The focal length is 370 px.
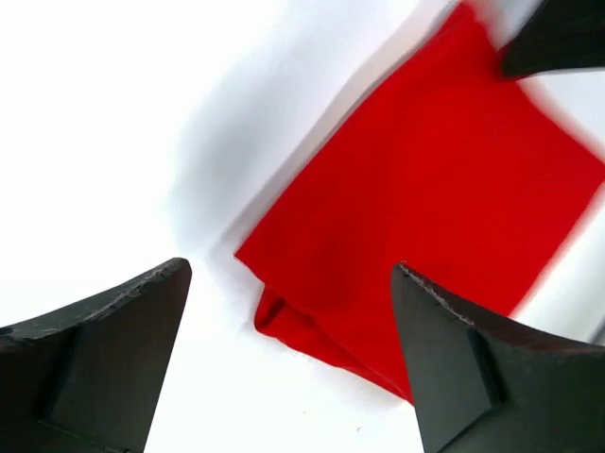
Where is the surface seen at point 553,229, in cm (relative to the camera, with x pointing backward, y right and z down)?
(-31.5, 21.5, 0.0)

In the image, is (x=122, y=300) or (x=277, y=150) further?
(x=277, y=150)

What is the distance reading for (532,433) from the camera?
6.2cm

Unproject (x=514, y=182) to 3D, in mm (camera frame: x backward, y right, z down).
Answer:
(-303, 174, -39)

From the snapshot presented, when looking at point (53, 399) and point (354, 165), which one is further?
point (354, 165)

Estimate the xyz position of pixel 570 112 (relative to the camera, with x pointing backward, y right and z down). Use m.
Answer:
(-0.340, 0.248, -0.109)

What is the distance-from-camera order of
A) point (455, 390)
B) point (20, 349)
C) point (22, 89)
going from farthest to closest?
1. point (22, 89)
2. point (455, 390)
3. point (20, 349)

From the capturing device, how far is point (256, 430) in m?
0.289

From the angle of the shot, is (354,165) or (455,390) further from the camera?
(354,165)

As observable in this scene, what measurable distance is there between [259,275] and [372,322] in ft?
0.310

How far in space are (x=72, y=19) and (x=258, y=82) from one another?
4.89 inches

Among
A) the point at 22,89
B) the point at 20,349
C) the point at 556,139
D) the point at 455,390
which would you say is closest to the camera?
the point at 20,349

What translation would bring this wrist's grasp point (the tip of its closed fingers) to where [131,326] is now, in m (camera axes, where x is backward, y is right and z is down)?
(0.046, -0.042, 0.010)

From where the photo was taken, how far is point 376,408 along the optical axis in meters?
0.315

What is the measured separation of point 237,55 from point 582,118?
1.049ft

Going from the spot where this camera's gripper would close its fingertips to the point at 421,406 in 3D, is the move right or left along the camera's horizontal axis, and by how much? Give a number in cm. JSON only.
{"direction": "right", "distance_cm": 4.2}

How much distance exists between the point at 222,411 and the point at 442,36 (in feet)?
1.080

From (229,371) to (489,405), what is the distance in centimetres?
24.0

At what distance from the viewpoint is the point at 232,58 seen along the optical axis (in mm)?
263

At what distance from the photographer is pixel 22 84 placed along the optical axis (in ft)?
0.764

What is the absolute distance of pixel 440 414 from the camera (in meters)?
0.095

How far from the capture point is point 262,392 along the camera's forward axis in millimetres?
288

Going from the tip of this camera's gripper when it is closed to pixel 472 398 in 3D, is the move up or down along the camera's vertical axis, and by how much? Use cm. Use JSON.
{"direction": "down", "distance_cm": 1.9}

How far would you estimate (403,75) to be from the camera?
269mm

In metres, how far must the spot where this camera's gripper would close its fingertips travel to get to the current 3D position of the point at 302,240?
0.131

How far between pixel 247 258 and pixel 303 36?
6.67 inches

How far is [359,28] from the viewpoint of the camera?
0.932 feet
